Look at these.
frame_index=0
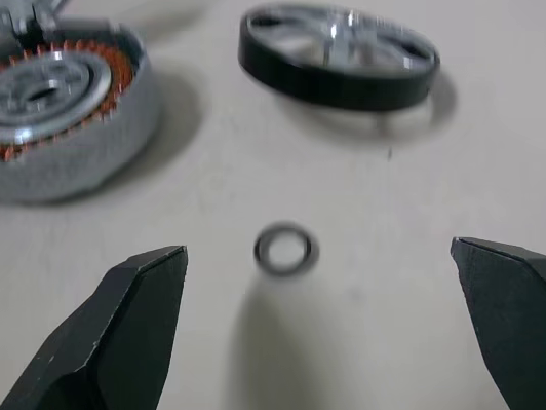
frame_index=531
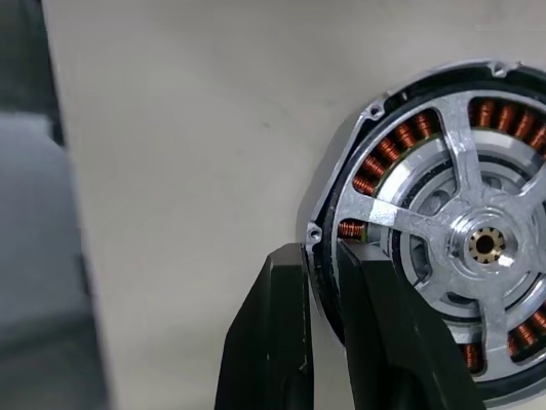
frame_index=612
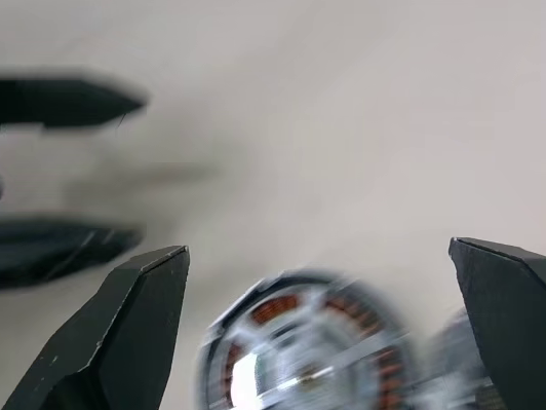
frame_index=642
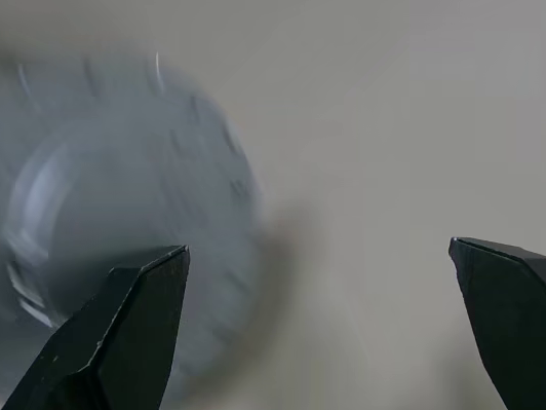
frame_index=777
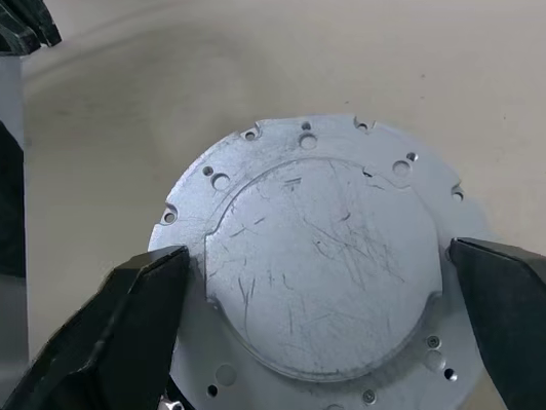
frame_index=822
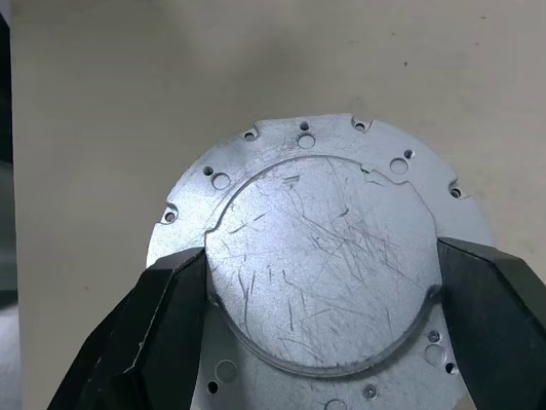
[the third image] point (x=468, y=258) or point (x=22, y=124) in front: point (x=468, y=258)
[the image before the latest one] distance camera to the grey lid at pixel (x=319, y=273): 0.091 m
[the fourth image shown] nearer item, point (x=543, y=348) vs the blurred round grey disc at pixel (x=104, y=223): point (x=543, y=348)
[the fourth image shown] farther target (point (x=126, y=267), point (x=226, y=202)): point (x=226, y=202)
